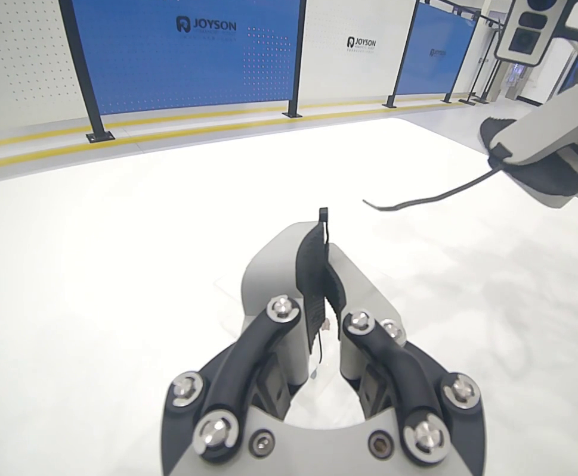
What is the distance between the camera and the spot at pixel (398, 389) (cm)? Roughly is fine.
7 cm

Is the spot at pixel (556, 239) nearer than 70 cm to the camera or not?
yes

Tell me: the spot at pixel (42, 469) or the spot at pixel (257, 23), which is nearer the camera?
the spot at pixel (42, 469)

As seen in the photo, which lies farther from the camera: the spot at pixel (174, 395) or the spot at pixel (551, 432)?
the spot at pixel (551, 432)

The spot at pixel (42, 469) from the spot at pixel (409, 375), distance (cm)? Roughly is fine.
19 cm

